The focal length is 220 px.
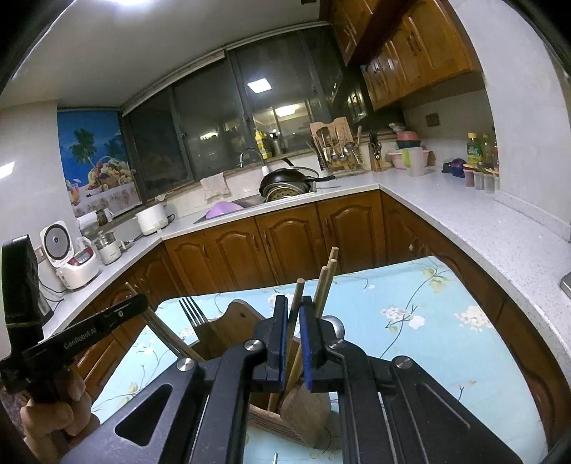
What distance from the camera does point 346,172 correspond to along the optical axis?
1415mm

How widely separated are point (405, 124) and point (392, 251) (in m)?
1.187

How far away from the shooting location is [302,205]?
1.165 m

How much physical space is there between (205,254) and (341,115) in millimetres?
1482

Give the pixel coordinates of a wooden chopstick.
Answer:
(295, 300)

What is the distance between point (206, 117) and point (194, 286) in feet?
4.768

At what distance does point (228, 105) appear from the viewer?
158.2 centimetres

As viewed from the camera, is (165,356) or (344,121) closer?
(165,356)

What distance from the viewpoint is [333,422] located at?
20.7 cm

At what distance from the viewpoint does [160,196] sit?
1761 mm

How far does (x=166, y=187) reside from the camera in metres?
1.909

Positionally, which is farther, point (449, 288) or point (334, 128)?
point (334, 128)

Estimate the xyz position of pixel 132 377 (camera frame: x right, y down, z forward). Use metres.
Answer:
(-0.342, 0.287, 0.321)

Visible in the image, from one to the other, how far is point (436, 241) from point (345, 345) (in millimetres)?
635

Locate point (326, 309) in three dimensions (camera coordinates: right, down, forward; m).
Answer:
(0.071, 0.125, 0.411)

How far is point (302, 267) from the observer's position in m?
1.332

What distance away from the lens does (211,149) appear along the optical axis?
1747mm

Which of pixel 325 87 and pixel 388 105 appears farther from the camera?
pixel 325 87
